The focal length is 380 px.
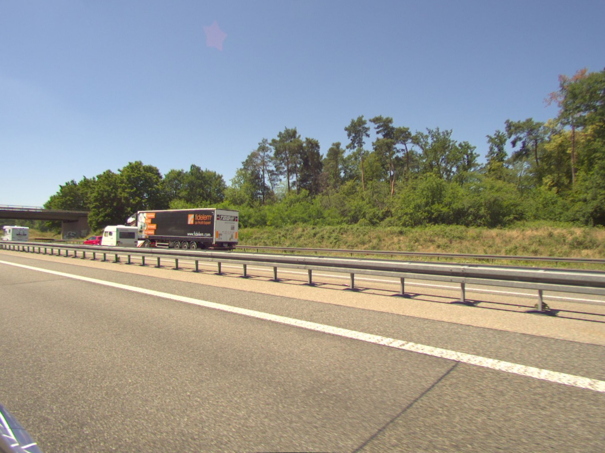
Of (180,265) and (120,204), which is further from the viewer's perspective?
(120,204)

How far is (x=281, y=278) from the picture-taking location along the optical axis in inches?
461

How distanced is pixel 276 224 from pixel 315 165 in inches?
856

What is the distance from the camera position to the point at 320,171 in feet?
255

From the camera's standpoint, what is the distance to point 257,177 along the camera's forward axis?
6831cm

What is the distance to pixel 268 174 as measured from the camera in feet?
224

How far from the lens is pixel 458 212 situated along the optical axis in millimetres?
48284

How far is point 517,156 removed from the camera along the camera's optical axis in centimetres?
5729

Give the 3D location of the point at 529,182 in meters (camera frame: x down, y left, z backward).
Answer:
(-7.02, -37.48, -62.90)

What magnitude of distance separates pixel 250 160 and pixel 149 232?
3500 cm

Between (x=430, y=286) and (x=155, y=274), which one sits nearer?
(x=430, y=286)

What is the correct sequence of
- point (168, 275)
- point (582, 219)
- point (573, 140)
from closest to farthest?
point (168, 275), point (582, 219), point (573, 140)

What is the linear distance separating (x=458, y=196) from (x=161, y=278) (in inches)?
1775

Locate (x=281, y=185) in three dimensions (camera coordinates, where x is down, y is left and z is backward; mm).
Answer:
(-8027, 4275, -75052)

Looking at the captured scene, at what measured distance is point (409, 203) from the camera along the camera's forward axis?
50.4 m

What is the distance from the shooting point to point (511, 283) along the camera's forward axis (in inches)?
264

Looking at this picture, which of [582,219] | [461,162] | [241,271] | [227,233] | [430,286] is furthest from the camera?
[461,162]

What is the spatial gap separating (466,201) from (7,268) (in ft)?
149

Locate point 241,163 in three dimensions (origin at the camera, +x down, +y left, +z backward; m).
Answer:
(-11.28, 11.19, -68.90)

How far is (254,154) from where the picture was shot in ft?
219

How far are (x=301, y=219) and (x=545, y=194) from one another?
29465 mm

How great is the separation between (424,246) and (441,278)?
1175 inches

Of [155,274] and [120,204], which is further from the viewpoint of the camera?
[120,204]
